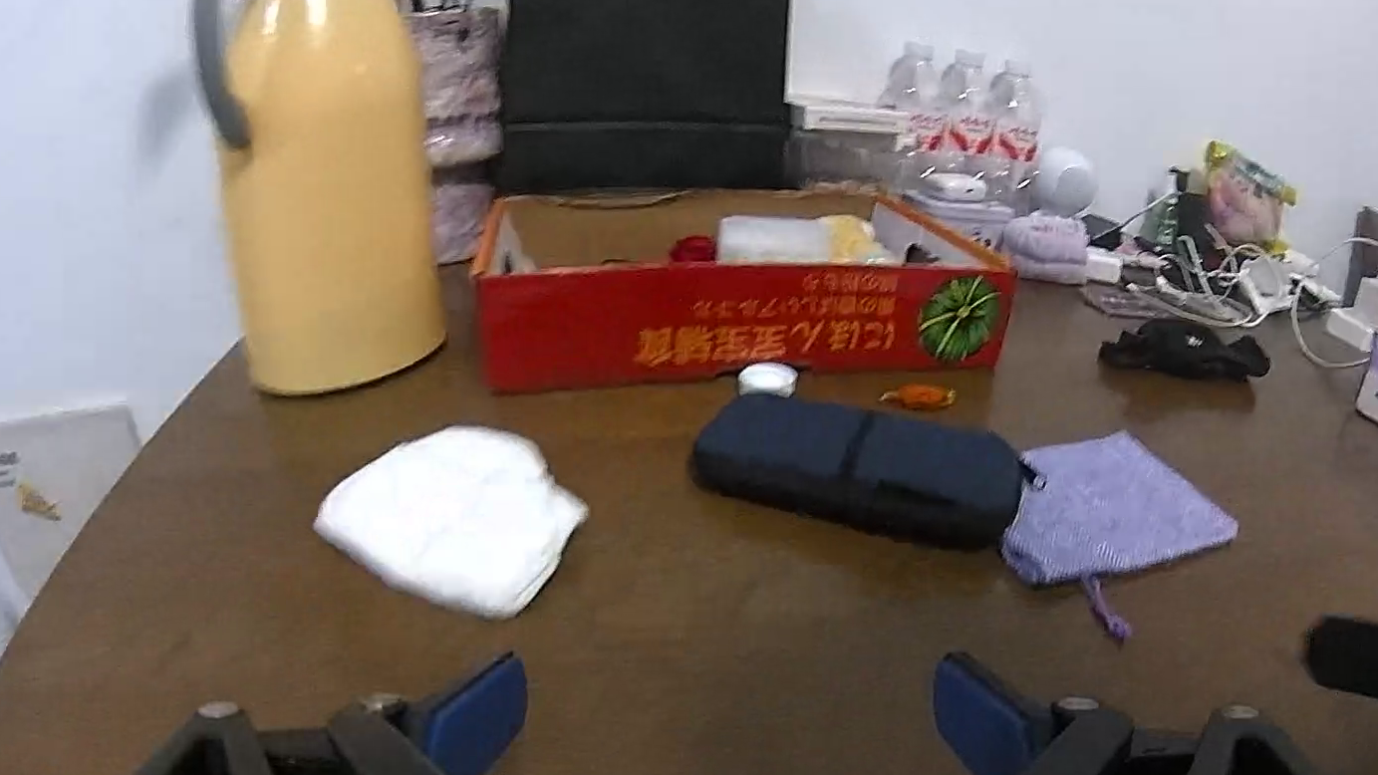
Q1. Point to a wooden table. If something is missing from the image, reply 'NOT_FOUND'.
A1. (733, 645)

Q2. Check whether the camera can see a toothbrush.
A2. no

Q3. How long is the dark blue zip case physically? Measure in meters. A rough figure will do. Use a full sentence. If something is missing from the image, reply 'NOT_FOUND'.
A3. Measured along its longest side, the dark blue zip case is about 0.14 m.

Q4. Check whether the camera can see a lilac drawstring pouch.
A4. yes

